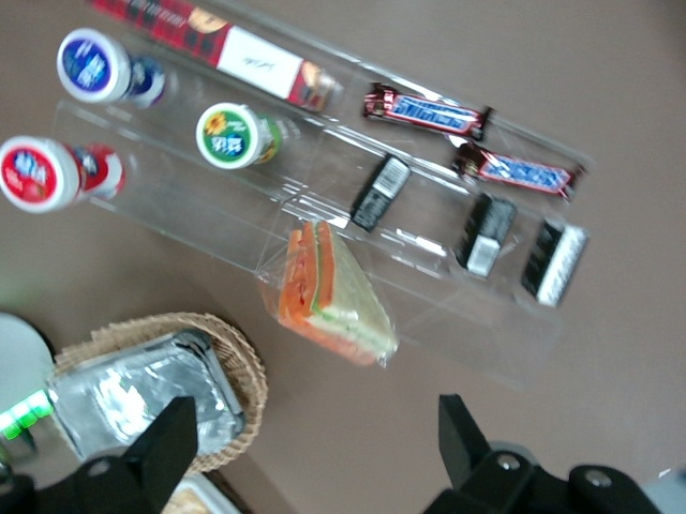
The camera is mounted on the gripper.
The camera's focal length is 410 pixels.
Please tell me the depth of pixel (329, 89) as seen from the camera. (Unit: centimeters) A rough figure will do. 47cm
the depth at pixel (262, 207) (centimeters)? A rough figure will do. 54cm
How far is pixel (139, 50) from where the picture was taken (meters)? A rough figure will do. 0.49m
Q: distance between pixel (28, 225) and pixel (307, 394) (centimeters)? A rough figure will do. 46cm
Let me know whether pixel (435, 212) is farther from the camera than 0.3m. yep
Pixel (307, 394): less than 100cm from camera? yep
